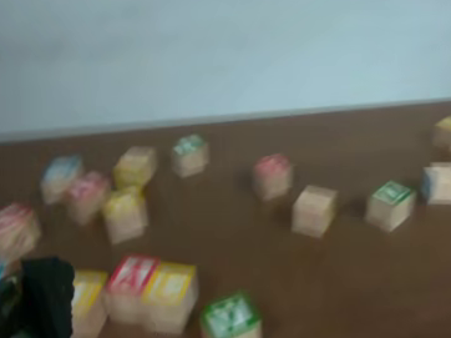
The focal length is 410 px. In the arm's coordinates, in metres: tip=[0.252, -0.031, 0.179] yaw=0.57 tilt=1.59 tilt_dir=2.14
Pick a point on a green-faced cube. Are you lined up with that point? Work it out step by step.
Green-faced cube: pixel (229, 317)
Going straight down, the gripper lands: below the picture
Error right in the picture ≈ -0.028 m
Error up in the picture ≈ 0.125 m
Picture right, in the arm's axes = (cos(yaw), sin(yaw)) = (cos(0.57), sin(0.57)) = (0.842, 0.540)
Picture up, in the arm's axes = (-sin(yaw), cos(yaw)) = (-0.540, 0.842)
Move = error right × picture right + error up × picture up = -0.028 × (0.842, 0.540) + 0.125 × (-0.540, 0.842) = (-0.091, 0.090) m
New position = tip + move = (0.252, -0.031) + (-0.091, 0.090) = (0.161, 0.059) m
Length of the move = √((-0.091)² + 0.090²) = 0.128 m
Lined up (within 0.02 m)? 0.128 ≥ 0.02, so no
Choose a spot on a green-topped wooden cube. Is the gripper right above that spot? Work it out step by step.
Green-topped wooden cube: pixel (191, 150)
Going straight down, the gripper lands: below the picture
Error right in the picture ≈ -0.097 m
Error up in the picture ≈ 0.368 m
Picture right, in the arm's axes = (cos(yaw), sin(yaw)) = (cos(0.57), sin(0.57)) = (0.842, 0.540)
Picture up, in the arm's axes = (-sin(yaw), cos(yaw)) = (-0.540, 0.842)
Move = error right × picture right + error up × picture up = -0.097 × (0.842, 0.540) + 0.368 × (-0.540, 0.842) = (-0.280, 0.257) m
New position = tip + move = (0.252, -0.031) + (-0.280, 0.257) = (-0.028, 0.226) m
Length of the move = √((-0.280)² + 0.257²) = 0.380 m
Lined up (within 0.02 m)? 0.380 ≥ 0.02, so no
